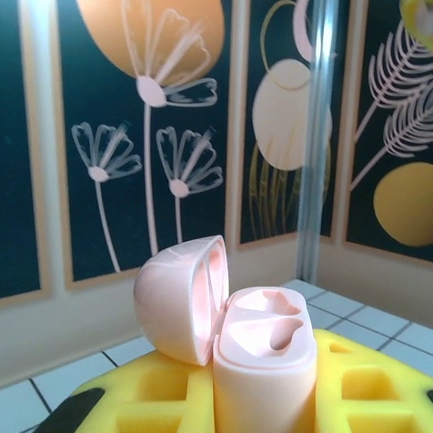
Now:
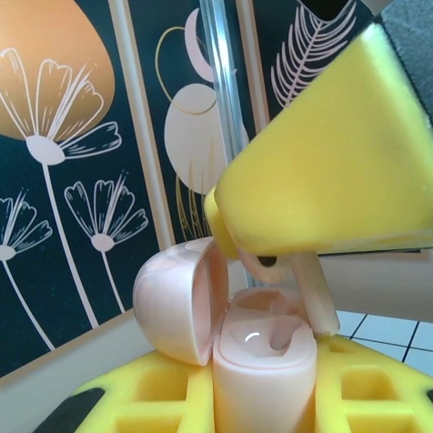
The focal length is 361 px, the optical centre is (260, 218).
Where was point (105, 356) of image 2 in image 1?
hidden
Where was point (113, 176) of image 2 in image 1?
[201, 129]
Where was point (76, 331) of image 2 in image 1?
[140, 261]
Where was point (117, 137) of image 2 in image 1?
[213, 94]
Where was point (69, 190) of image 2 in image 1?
[162, 133]
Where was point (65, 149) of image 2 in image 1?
[167, 95]
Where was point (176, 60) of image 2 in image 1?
[282, 33]
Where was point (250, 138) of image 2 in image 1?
[333, 124]
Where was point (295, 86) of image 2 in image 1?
[392, 80]
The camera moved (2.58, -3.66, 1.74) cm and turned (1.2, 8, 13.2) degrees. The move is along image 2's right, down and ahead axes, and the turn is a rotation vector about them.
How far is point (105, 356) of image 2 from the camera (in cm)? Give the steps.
In image 1: hidden, so can't triangulate
Depth by eye ≈ 61.4 cm
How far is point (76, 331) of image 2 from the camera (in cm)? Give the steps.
In image 1: (140, 261)
Lens distortion: small
With the camera's turn undone = (140, 261) rotated by (-1.2, -8, -13.2) degrees = (96, 305)
Parallax in y = 305 - 331 = -26 px
Pixels from centre = 305 - 218 = 87 px
Depth = (focal length · move down - pixels from centre · move ahead) / parallax = (361 · (-3.66) - 87 · 1.74) / (-26) = (-1321.26 - 151.38) / (-26) = -1472.64 / (-26) = 56.6 cm
